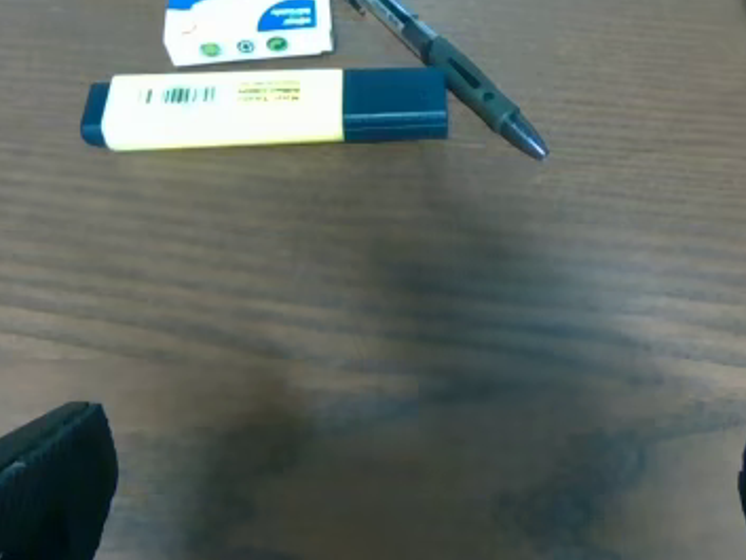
Determine the length of the highlighter.

114 mm

width of the highlighter?

25 mm

